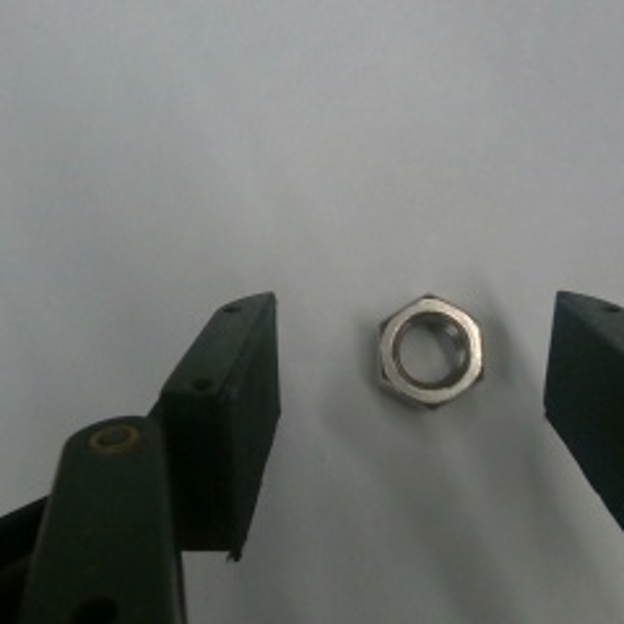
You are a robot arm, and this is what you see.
check: width of the small shiny metal nut at x=430, y=313 < 3 cm?
A. Yes
B. No
-> A
Please report the distance between the lens and the small shiny metal nut at x=430, y=313.
A. 45 cm
B. 23 cm
C. 11 cm
-> C
